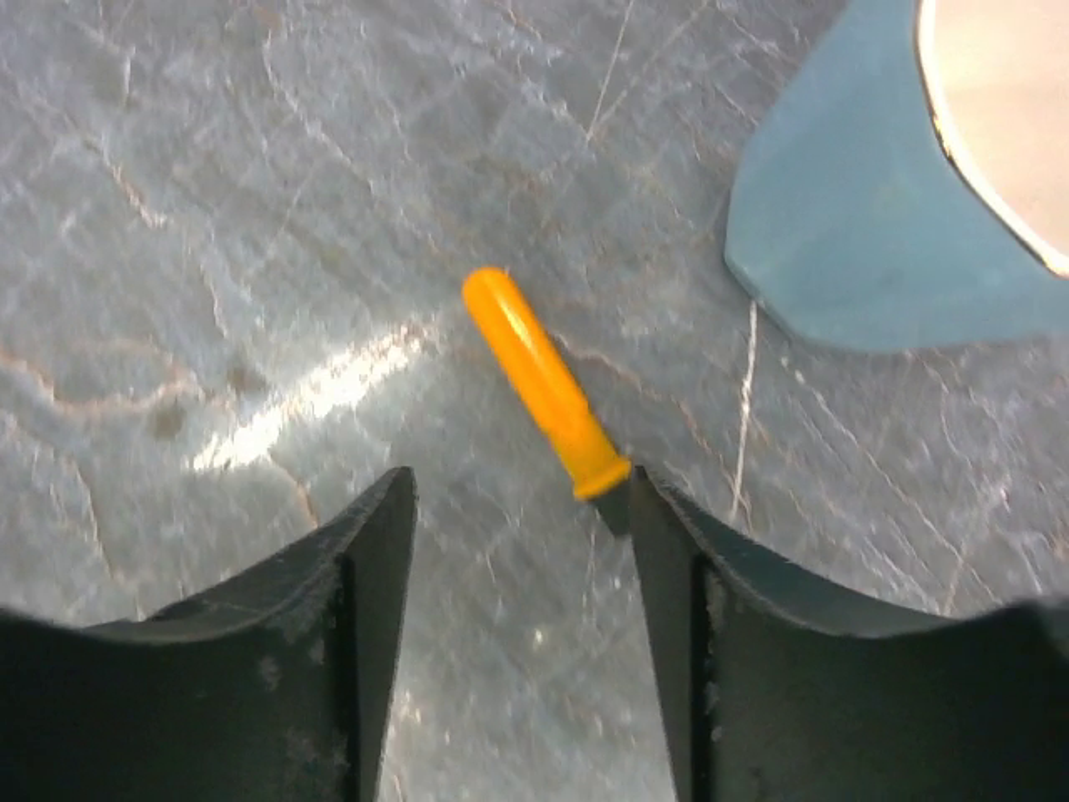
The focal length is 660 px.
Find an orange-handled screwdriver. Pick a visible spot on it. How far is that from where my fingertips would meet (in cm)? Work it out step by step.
Where the fingertips would meet: pixel (521, 482), depth ≈ 14.9 cm
Orange-handled screwdriver: pixel (521, 346), depth ≈ 19.0 cm
Ahead = object depth - fingertip depth = 19.0 - 14.9 = 4.1 cm
Right of the fingertips ≈ -0.1 cm
Down from the fingertips ≈ -3.4 cm
Straight-line distance = √(ahead² + right² + down²) = √(4.1² + (-0.1)² + (-3.4)²) = 5.3 cm
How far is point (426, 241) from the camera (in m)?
0.201
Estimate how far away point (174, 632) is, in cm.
6.5
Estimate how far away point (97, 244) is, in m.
0.194
